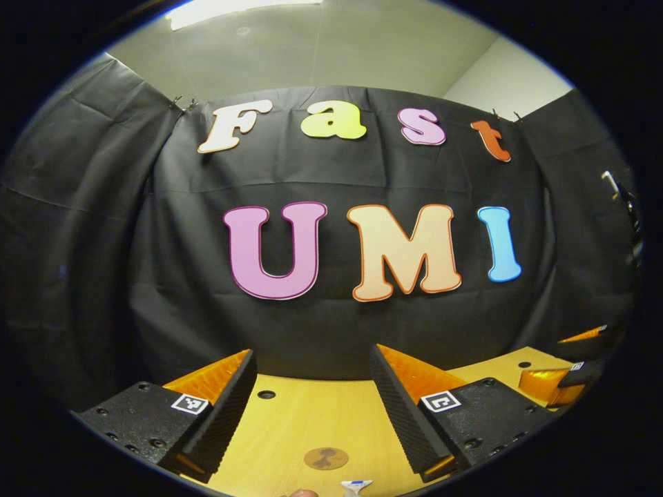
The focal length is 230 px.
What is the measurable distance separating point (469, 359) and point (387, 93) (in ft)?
4.205

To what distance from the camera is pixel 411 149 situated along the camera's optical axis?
2.266 feet

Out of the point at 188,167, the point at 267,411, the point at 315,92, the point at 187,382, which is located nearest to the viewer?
the point at 187,382

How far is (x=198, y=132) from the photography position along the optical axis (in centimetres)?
71.4

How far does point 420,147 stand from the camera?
693 mm

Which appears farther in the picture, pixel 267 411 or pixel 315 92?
pixel 315 92

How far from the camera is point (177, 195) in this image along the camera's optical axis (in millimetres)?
632

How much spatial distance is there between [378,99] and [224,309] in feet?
3.667

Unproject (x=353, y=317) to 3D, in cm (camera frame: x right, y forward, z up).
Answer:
(6.6, 59.7, -22.3)

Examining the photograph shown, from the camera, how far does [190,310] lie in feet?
1.897

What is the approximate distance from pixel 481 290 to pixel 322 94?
108.8 centimetres

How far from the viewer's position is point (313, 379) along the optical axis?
0.565m

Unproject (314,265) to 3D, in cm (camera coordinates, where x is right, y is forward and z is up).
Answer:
(-4.6, 60.6, -5.3)

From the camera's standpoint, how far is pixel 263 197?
64.0cm

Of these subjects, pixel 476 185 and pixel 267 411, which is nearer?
pixel 267 411

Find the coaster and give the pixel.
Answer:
(326, 457)

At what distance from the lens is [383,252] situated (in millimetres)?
612

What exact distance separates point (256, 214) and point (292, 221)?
115 millimetres
